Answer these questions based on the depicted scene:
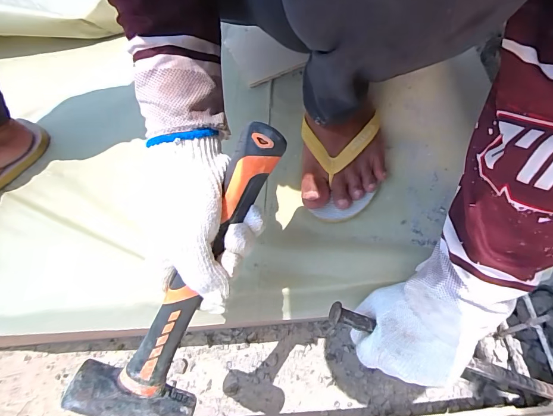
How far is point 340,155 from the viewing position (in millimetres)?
408

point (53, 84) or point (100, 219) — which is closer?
point (100, 219)

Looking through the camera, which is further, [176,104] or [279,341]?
[279,341]

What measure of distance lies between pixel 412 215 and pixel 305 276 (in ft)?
0.49

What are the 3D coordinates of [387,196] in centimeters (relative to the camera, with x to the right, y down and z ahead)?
(14.1, -1.5, 42.6)

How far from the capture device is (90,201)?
48.3 cm

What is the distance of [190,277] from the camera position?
0.27 metres

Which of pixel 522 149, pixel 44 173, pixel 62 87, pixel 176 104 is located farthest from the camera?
pixel 62 87

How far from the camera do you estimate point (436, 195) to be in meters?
0.42

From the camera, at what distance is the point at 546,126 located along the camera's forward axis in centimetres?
19.9

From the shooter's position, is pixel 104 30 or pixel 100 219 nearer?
pixel 100 219

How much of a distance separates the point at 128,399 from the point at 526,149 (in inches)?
13.78

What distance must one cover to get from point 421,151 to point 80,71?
559 mm

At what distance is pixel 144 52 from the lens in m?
0.27

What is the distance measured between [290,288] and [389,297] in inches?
4.36

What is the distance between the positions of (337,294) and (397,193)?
5.90 inches

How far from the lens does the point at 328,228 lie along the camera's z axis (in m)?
0.41

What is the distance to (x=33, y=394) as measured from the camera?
620mm

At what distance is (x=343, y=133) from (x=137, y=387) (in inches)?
13.05

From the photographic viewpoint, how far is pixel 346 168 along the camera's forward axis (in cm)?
41.0

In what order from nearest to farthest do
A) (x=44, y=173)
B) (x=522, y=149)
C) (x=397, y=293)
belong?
(x=522, y=149), (x=397, y=293), (x=44, y=173)

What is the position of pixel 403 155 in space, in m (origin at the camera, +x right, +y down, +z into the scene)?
(0.170, -0.070, 0.446)

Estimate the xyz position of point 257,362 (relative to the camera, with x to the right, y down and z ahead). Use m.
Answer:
(-0.028, 0.254, 0.587)
